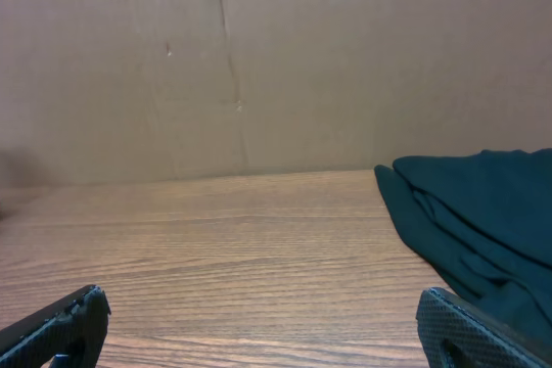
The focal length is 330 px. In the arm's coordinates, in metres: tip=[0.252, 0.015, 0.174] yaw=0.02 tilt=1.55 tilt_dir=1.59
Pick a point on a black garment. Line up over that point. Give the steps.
Black garment: at (491, 209)
Spot straight below the gripper: below the picture
Offset right in the picture ≈ 0.273 m
Offset up in the picture ≈ 0.293 m
Picture right, in the arm's axes = (cos(yaw), sin(yaw)) = (cos(0.02), sin(0.02)) = (1.000, 0.020)
Picture up, in the arm's axes = (-sin(yaw), cos(yaw)) = (-0.020, 1.000)
Move = offset right × picture right + offset up × picture up = 0.273 × (1.000, 0.020) + 0.293 × (-0.020, 1.000) = (0.267, 0.298) m
New position = tip + move = (0.252, 0.015) + (0.267, 0.298) = (0.519, 0.313) m
Distance to move = √(0.267² + 0.298²) = 0.400 m
Lined up already (within 0.02 m)? 0.400 ≥ 0.02, so no
